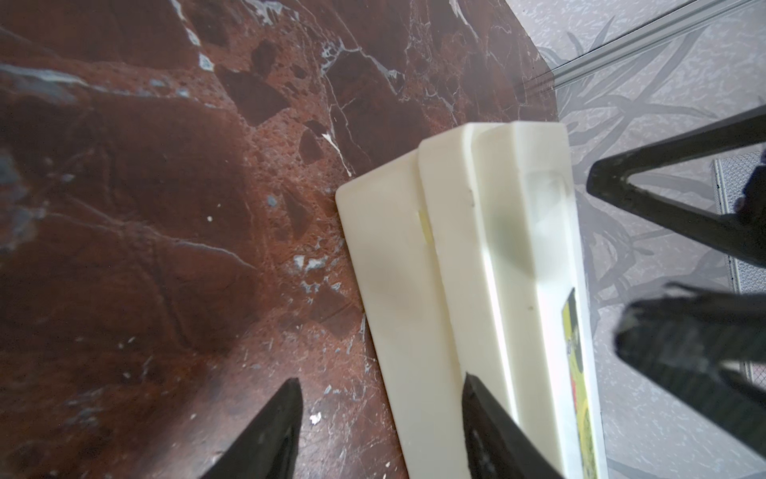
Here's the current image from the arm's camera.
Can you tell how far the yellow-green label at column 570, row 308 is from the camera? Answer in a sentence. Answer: From where the picture was taken, the yellow-green label at column 570, row 308 is about 11.6 cm away.
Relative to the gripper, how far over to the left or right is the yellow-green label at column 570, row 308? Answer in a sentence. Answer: With respect to the gripper tips, the lateral displacement of the yellow-green label at column 570, row 308 is 8.2 cm right.
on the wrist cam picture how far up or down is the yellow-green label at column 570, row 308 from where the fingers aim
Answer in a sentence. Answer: In the gripper's frame, the yellow-green label at column 570, row 308 sits relative to its pointing line, up or down, at 1.0 cm up.
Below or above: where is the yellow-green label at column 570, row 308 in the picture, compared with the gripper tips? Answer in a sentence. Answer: In the picture, the yellow-green label at column 570, row 308 is above the gripper tips.
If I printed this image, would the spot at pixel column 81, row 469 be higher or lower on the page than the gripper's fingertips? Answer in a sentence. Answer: The spot at pixel column 81, row 469 is lower in the image.
